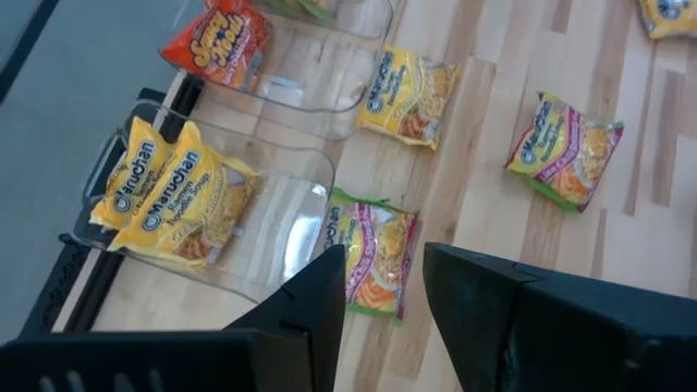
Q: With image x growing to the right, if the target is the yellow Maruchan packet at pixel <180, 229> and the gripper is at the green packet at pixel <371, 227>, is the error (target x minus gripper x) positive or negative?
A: negative
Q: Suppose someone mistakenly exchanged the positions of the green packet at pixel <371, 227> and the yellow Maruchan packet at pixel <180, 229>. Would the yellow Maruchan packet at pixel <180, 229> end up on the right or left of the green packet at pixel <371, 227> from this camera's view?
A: right
